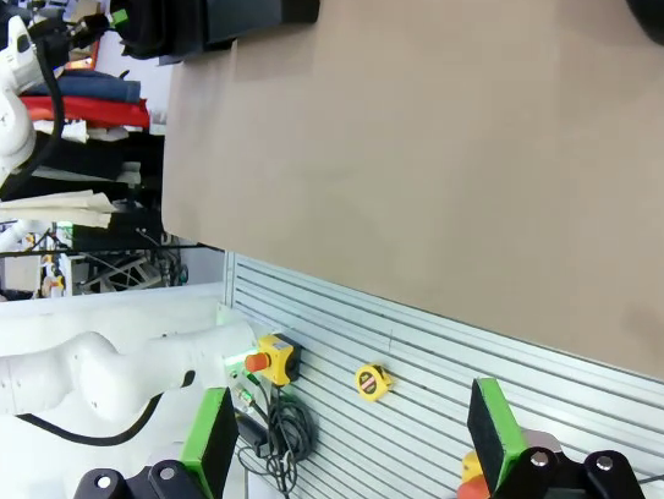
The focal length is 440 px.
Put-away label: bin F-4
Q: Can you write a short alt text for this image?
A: Wrist-camera view of a robot workspace with a brown table, a slotted panel and white robot arms.
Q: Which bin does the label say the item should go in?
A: The label says it should go in bin F-4.
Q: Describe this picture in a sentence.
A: A gripper with green-edged fingers is seen over a slotted metal surface holding a small yellow item, next to a plain brown tabletop, with white robot arms and a cluttered room on the left.
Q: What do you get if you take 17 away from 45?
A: Taking 17 away from 45 leaves 28.
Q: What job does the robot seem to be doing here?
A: No clear task is visible, as the gripper is open and isn't holding anything.
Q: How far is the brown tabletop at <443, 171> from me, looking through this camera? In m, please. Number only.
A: 0.463
